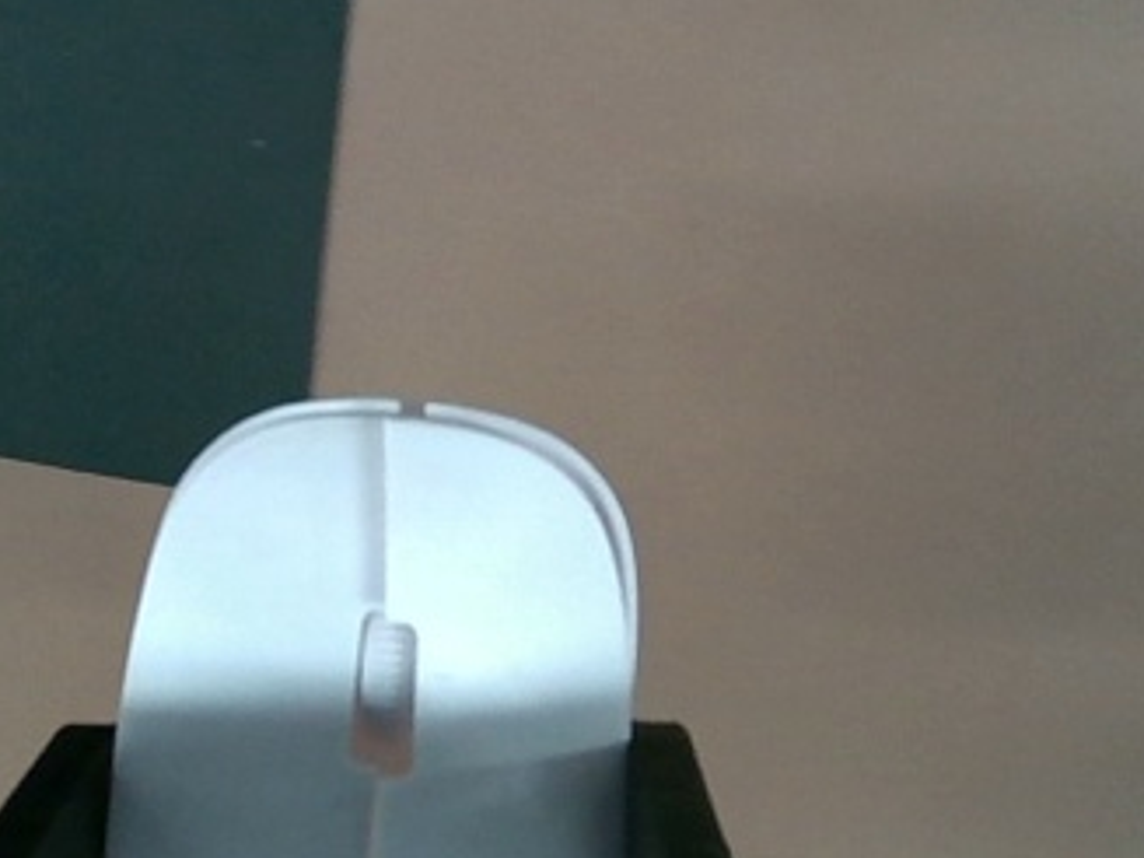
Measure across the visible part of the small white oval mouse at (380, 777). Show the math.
Real size ≈ 5.3 cm
Edges: (117, 766), (620, 787)
Size in pixels = √((620 − 117)² + (787 − 766)²) = 503 px
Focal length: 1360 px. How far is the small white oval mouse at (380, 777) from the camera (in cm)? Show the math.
Depth = focal length × real size / size in pixels = 1360 × 5.3 / 503 = 14.3 cm
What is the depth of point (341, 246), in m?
0.357
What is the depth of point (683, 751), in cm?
14.9
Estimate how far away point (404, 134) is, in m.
0.346
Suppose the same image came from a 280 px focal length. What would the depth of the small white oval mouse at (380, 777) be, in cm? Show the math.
Depth = focal length × real size / size in pixels = 280 × 5.3 / 503 = 3.0 cm
